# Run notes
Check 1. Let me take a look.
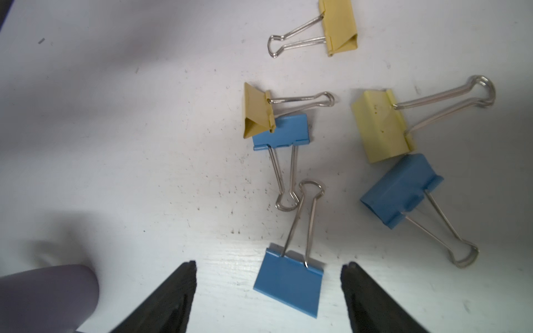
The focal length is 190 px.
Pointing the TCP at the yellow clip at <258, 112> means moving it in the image up.
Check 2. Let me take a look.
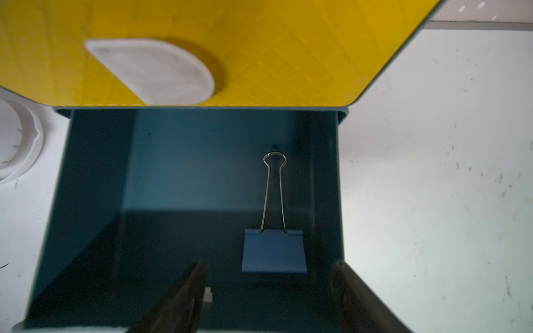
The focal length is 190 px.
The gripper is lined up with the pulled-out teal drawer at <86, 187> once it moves 13 centimetres to the left and 2 centimetres up.
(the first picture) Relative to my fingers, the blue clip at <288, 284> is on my right.
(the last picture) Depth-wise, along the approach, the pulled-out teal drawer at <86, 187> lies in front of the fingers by 5 centimetres.
